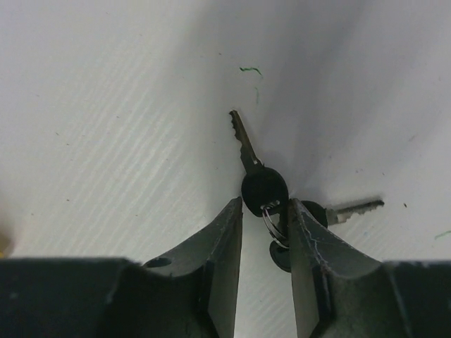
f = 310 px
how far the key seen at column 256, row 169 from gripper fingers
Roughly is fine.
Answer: 2 cm
